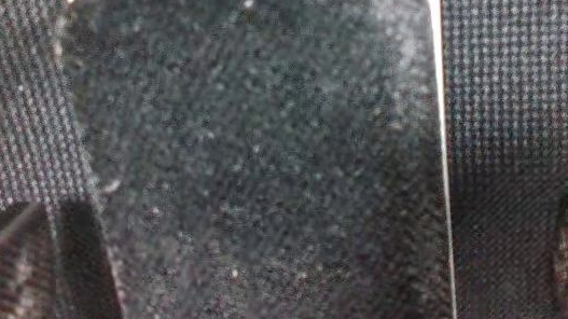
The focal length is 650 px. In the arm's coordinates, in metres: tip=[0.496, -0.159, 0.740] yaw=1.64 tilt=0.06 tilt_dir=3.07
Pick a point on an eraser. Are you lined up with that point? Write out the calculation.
Eraser: at (260, 130)
Where the gripper would land: (302, 247)
Error right in the picture ≈ -0.007 m
Error up in the picture ≈ 0.031 m
Picture right, in the arm's axes = (cos(yaw), sin(yaw)) = (cos(1.64), sin(1.64)) = (-0.069, 0.998)
Picture up, in the arm's axes = (-sin(yaw), cos(yaw)) = (-0.998, -0.069)
Move = error right · picture right + error up · picture up = -0.007 · (-0.069, 0.998) + 0.031 · (-0.998, -0.069) = (-0.030, -0.009) m
Goal = tip + move = (0.496, -0.159) + (-0.030, -0.009) = (0.466, -0.168) m
Length of the move = √((-0.030)² + (-0.009)²) = 0.031 m
Lined up (within 0.02 m)? 0.031 ≥ 0.02, so no
